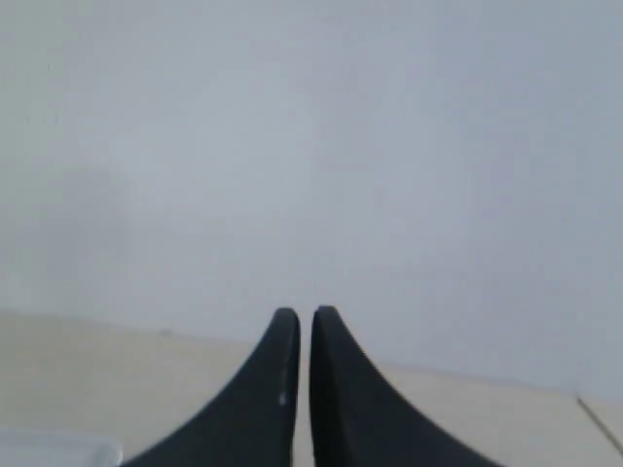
**depth check: the tray located at column 57, row 451 vs pixel column 475, row 50, which is farther
Options: pixel column 475, row 50 | the tray located at column 57, row 451**
pixel column 475, row 50

**Need depth of pixel column 303, row 408 from the camera.
Options: 19 centimetres | 11 centimetres**
11 centimetres

**What distance is pixel column 479, row 69 from the camera at?
Options: 109 centimetres | 62 centimetres**
62 centimetres

**Not the pixel distance, the real one: how far is the tray located at column 57, row 451 from pixel column 509, row 285?
Options: 34 centimetres | 57 centimetres | 13 centimetres | 21 centimetres**
57 centimetres

**Give me the depth of pixel column 521, row 241.
Options: 65 centimetres | 107 centimetres | 40 centimetres | 175 centimetres**
65 centimetres

**Tell me which of pixel column 409, row 338 and pixel column 583, row 28 sits nearer to the lens.
Options: pixel column 583, row 28 | pixel column 409, row 338**
pixel column 583, row 28

**how far away is pixel column 509, row 285 from the camera in this shot
Options: 35 centimetres | 67 centimetres**
67 centimetres

**Length of the straight line joining pixel column 409, row 338 and pixel column 521, row 241?
Options: 12 centimetres | 20 centimetres | 64 centimetres | 36 centimetres**
20 centimetres

